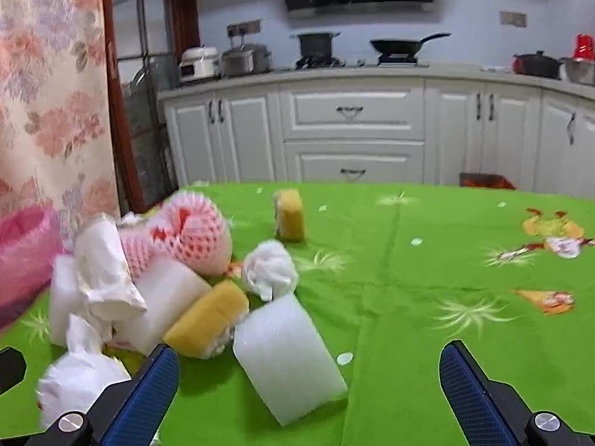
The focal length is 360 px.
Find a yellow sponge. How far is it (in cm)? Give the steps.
Position in the image: (290, 221)
Edge pixels: (287, 189), (291, 240)
Span in the image = √((291 − 287)² + (240 − 189)²) = 51 px
Real span ≈ 6.3 cm
Depth = focal length × real span ÷ span in the image = 360 × 6.3 ÷ 51 = 44.5 cm
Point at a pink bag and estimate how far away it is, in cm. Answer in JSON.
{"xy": [0, 266], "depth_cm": 31.1}
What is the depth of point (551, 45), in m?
1.536
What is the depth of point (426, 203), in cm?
50.8
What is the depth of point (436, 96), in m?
1.532
